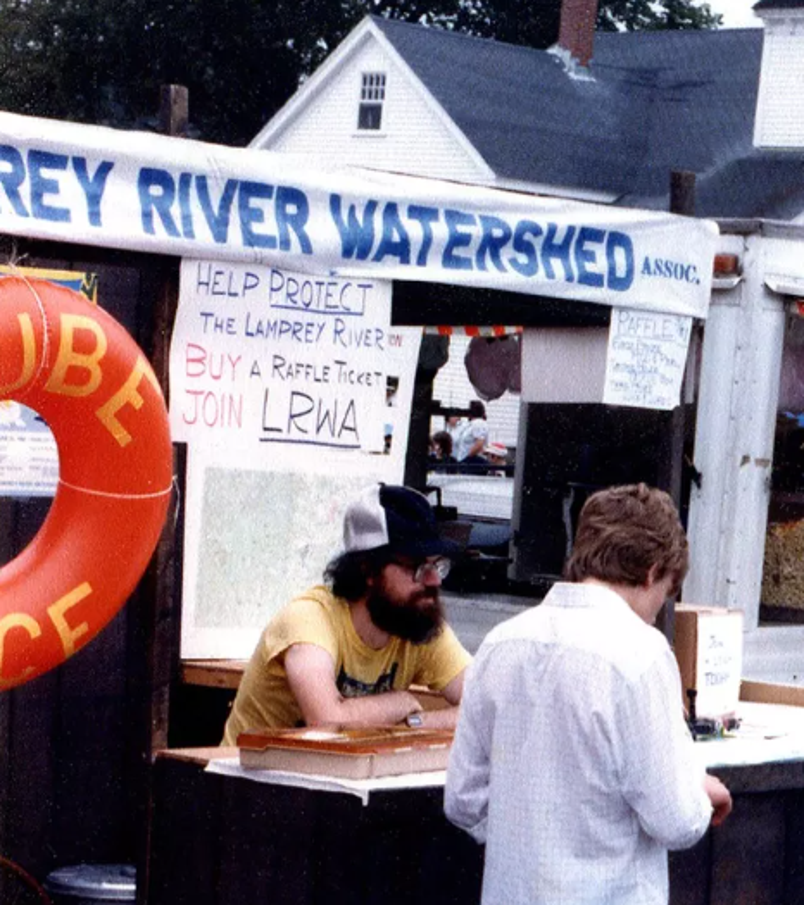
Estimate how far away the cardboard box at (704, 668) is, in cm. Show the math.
Endpoints: (709, 606), (709, 718)
Actual size ≈ 32.0 cm
Size in pixels = 718 − 606 = 112 px
Focal length ≈ 2010 px
Depth = focal length × actual size ÷ size in pixels = 2010 × 32.0 ÷ 112 = 574.3 cm
